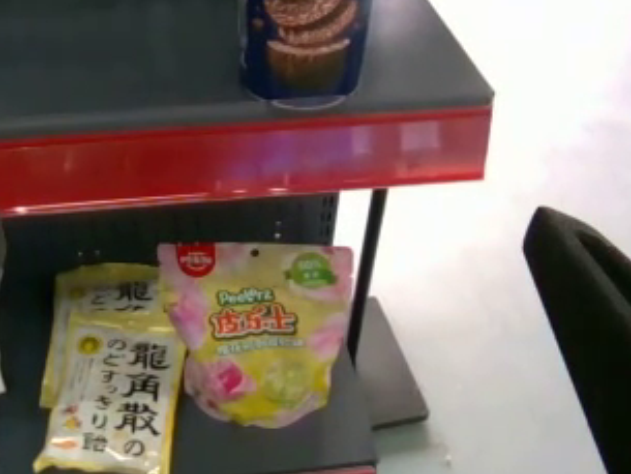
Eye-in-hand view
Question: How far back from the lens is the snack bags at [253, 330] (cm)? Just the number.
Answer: 64.2

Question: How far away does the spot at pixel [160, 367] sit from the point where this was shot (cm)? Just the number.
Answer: 71.8

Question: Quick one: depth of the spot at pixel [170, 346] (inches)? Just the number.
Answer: 29.0

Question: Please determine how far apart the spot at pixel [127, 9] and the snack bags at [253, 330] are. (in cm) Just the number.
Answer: 31.5

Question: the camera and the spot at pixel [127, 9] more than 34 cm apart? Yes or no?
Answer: yes

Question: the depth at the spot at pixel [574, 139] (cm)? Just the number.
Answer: 206.7

